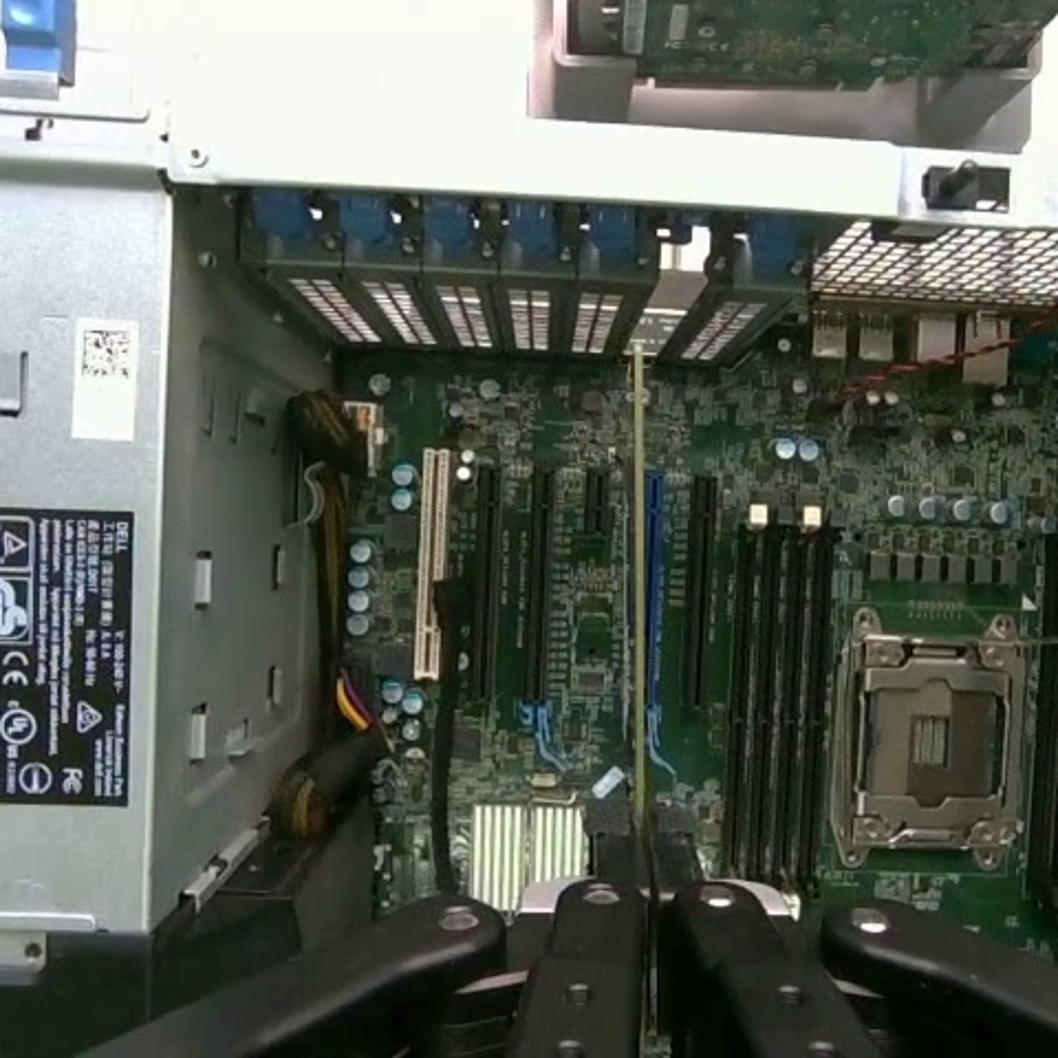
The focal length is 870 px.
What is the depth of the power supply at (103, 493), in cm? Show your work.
Real size ~ 17.2 cm
Edge pixels: (103, 164), (103, 957)
Apparent size = 957 - 164 = 793 px
Distance = focal length * real size / apparent size = 870 * 17.2 / 793 = 18.9 cm
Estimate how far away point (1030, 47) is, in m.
0.306
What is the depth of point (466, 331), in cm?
29.8
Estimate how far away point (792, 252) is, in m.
0.223
